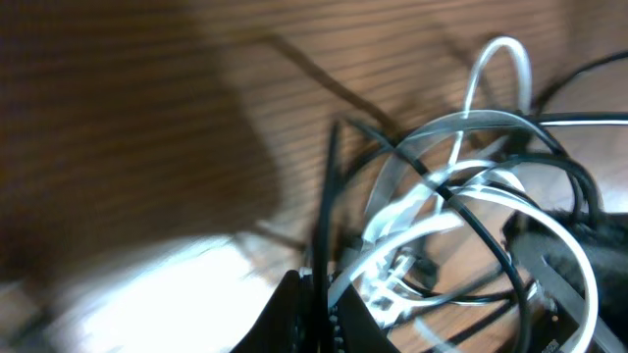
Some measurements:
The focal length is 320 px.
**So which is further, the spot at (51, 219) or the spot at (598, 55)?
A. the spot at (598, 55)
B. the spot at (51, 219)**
A. the spot at (598, 55)

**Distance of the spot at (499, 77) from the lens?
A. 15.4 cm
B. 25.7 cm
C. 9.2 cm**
A. 15.4 cm

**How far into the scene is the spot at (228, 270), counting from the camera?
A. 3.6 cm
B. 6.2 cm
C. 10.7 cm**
C. 10.7 cm

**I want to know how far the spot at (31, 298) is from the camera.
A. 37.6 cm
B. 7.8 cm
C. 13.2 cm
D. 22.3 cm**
B. 7.8 cm

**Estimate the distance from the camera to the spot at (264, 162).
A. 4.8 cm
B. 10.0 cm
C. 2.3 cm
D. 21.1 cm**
B. 10.0 cm

